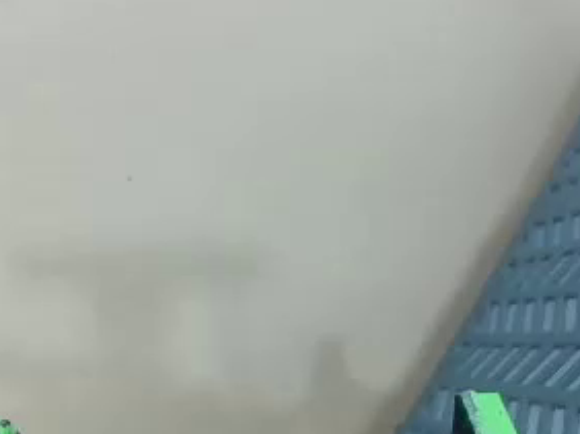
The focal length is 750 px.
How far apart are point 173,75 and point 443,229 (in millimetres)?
110

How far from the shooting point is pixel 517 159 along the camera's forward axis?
0.922 ft

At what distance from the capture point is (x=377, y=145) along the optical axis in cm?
26.9

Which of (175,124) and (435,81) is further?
(435,81)

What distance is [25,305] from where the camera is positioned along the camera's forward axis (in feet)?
0.771

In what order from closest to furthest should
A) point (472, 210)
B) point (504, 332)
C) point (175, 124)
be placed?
point (504, 332), point (175, 124), point (472, 210)

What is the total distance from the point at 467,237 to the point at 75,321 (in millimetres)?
142

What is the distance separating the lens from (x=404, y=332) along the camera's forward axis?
0.860ft

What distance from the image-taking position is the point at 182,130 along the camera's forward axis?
9.99 inches

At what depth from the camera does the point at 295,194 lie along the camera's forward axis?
0.260 meters

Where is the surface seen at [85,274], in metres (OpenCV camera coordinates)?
(-0.067, 0.019, 0.241)

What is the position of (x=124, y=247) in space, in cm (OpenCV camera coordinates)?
(-5.5, 1.0, 24.5)

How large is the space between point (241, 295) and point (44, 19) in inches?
4.65

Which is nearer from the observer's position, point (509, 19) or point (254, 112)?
point (254, 112)

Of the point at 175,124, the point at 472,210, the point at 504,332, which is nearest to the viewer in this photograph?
the point at 504,332

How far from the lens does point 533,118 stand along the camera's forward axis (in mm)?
285

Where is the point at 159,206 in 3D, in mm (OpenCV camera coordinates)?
(-43, -4, 249)

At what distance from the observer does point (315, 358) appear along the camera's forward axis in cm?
25.4

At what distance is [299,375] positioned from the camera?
0.252 metres

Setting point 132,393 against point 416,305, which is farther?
point 416,305

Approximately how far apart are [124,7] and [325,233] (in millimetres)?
106

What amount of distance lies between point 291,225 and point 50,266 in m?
0.082

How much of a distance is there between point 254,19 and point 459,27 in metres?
0.081
